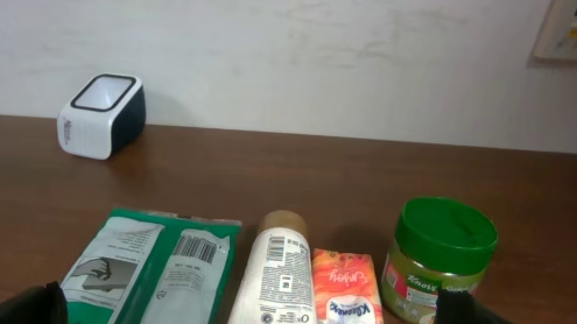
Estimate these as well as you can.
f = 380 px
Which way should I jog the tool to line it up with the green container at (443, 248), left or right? Going by the photo, right.
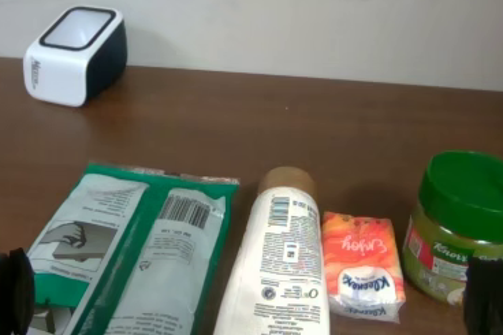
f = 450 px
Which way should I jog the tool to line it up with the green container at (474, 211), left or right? Going by the photo, right.
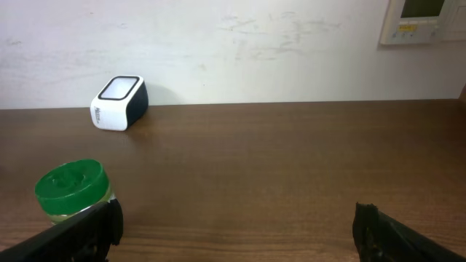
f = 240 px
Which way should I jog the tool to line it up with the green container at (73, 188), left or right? Going by the photo, left.
